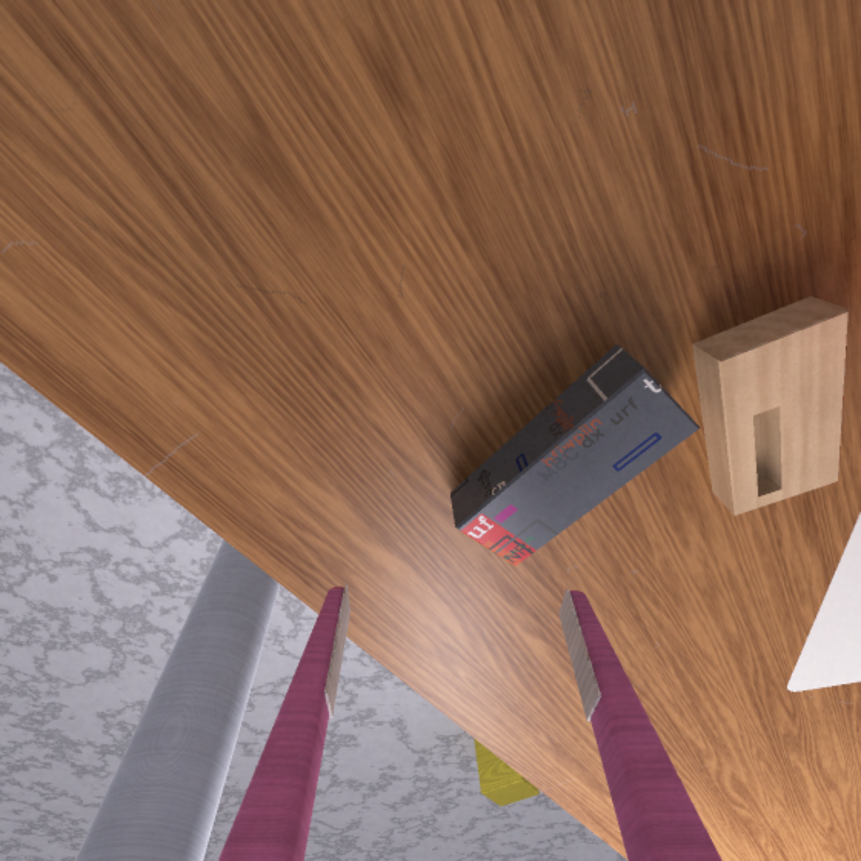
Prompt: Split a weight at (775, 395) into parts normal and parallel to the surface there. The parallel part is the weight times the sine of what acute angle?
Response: 0°

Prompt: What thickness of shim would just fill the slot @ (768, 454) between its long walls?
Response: 0.3 in

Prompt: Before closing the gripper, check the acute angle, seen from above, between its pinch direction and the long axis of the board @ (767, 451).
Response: 65°

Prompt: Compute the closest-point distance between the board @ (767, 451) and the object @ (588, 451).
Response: 0.4 in

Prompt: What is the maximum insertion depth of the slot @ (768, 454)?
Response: 0.3 in

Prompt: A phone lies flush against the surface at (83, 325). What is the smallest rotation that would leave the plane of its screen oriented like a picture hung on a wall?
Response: 90°

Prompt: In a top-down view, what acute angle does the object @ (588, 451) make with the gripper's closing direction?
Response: 49°

